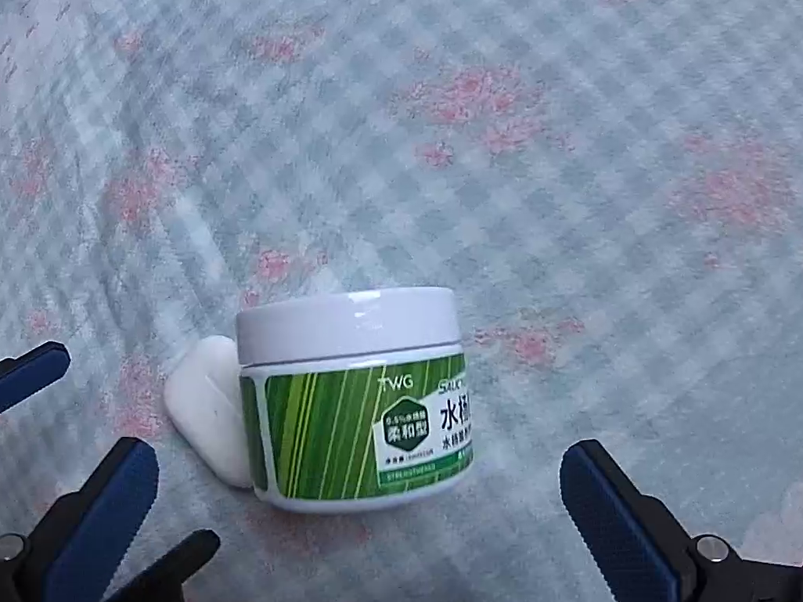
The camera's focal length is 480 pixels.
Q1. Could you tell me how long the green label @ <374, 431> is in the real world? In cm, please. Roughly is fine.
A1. 6 centimetres.

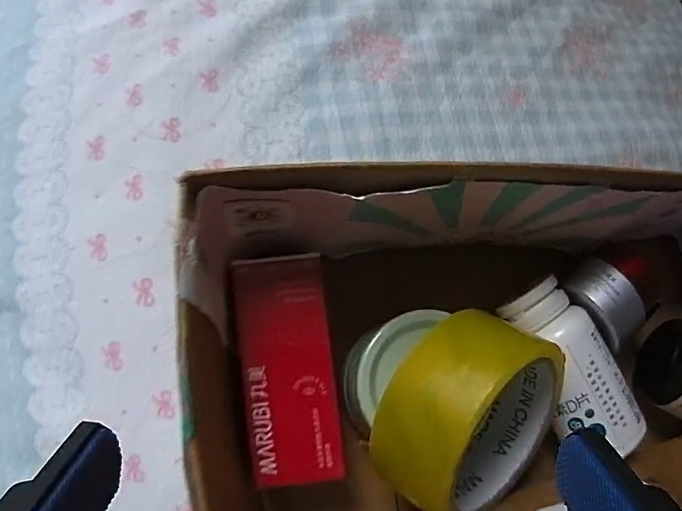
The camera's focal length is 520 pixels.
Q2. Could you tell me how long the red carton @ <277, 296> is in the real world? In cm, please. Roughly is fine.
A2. 10 centimetres.

